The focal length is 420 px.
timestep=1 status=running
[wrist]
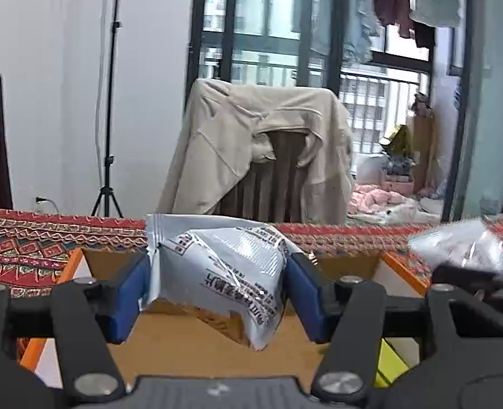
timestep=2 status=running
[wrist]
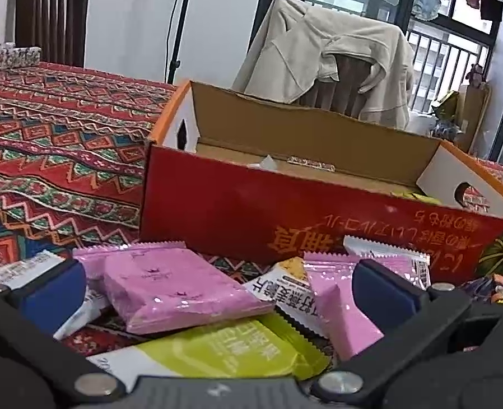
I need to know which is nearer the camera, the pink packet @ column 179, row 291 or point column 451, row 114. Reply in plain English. Out of the pink packet @ column 179, row 291 and point column 451, row 114, closest to the camera is the pink packet @ column 179, row 291.
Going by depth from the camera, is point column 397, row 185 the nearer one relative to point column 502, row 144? yes
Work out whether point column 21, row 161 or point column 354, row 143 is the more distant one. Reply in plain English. Measured from the camera, the farther of point column 21, row 161 and point column 354, row 143 is point column 354, row 143.
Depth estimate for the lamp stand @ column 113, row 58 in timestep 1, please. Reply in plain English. The lamp stand @ column 113, row 58 in timestep 1 sits 1.58 m from the camera.
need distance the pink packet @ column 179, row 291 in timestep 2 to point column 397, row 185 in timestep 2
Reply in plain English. A string stretched from the pink packet @ column 179, row 291 in timestep 2 to point column 397, row 185 in timestep 2 would measure 0.39 m.
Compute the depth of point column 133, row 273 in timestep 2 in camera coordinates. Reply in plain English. Seen from the camera, point column 133, row 273 in timestep 2 lies at a depth of 0.20 m.
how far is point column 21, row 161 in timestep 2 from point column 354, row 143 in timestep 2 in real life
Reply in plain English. The distance of point column 354, row 143 in timestep 2 from point column 21, row 161 in timestep 2 is about 0.36 m.
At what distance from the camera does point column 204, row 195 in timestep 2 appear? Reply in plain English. The range from the camera to point column 204, row 195 in timestep 2 is 0.26 m.
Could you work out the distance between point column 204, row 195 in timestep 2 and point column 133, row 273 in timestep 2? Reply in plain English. Taking depth into account, point column 204, row 195 in timestep 2 and point column 133, row 273 in timestep 2 are 0.08 m apart.
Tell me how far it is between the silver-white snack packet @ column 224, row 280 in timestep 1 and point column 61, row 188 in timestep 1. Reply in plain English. The distance of the silver-white snack packet @ column 224, row 280 in timestep 1 from point column 61, row 188 in timestep 1 is about 1.86 m.
